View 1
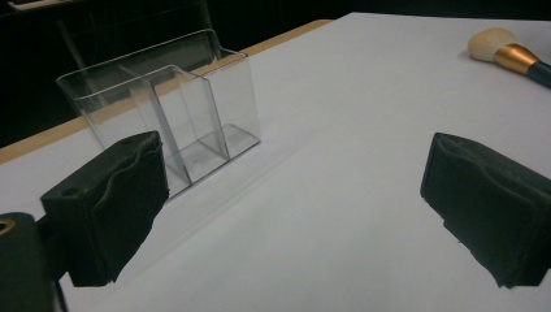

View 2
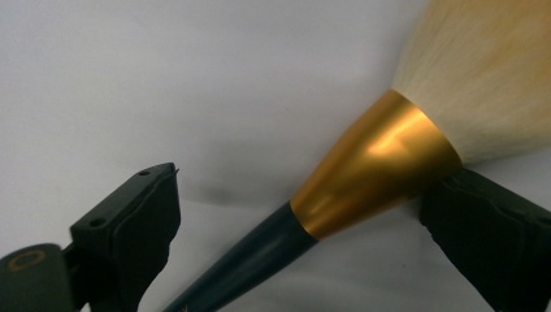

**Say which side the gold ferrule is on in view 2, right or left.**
right

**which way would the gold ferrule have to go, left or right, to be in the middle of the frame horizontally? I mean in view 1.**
left

